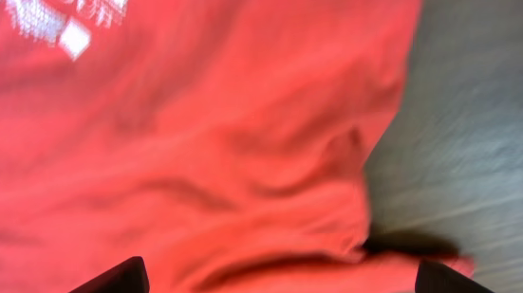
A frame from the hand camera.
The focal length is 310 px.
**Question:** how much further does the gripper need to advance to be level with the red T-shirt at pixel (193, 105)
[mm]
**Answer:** 98 mm.

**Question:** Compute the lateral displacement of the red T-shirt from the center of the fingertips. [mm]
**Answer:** Left 54 mm.

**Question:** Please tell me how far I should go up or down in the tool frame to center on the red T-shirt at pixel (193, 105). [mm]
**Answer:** Up 27 mm.

